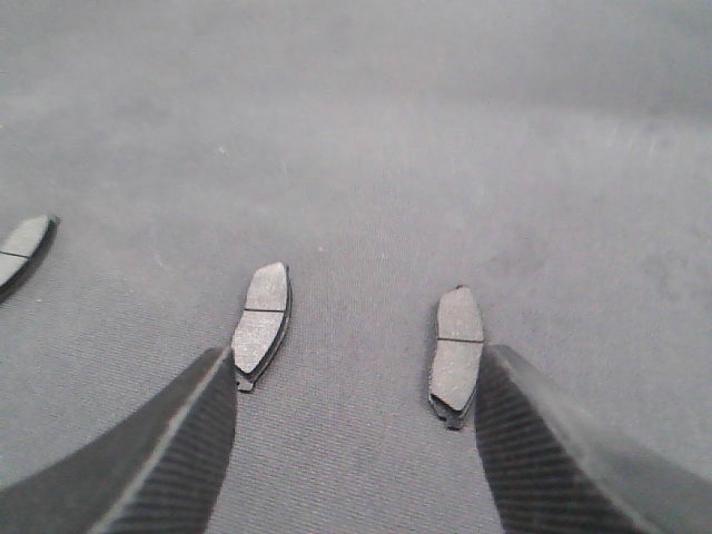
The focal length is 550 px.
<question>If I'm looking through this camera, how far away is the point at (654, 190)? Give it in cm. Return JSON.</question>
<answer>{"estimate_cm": 49.7}</answer>
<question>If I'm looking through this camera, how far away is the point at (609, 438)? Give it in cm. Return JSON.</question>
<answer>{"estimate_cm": 8.6}</answer>
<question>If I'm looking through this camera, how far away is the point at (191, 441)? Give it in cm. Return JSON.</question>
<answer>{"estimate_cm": 9.4}</answer>
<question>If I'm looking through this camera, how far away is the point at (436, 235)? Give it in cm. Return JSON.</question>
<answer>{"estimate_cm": 47.9}</answer>
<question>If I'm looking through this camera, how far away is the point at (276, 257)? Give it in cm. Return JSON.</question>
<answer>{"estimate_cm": 47.4}</answer>
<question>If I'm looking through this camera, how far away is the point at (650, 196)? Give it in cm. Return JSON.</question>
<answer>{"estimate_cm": 49.4}</answer>
